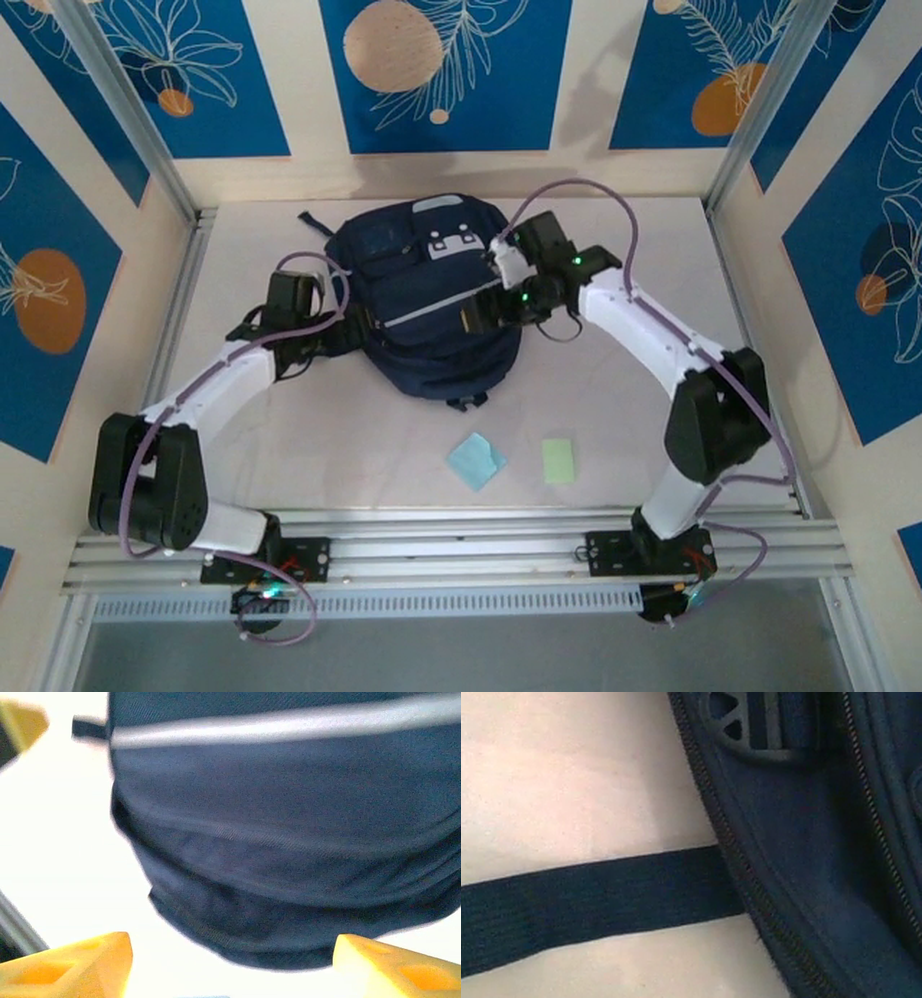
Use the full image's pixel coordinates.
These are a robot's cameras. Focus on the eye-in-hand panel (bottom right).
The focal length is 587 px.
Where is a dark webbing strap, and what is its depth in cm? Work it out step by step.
Position in the image: (531, 918)
Endpoints: (513, 876), (524, 957)
Span in pixels = sqrt((524 - 513)^2 + (957 - 876)^2) = 82 px
Physical span: about 2.5 cm
Distance = focal length * physical span / span in pixels = 587 * 2.5 / 82 = 17.9 cm
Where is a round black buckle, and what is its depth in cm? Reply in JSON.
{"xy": [760, 710], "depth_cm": 16.2}
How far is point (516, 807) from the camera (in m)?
0.187
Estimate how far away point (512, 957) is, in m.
0.174
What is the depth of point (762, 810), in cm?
16.0
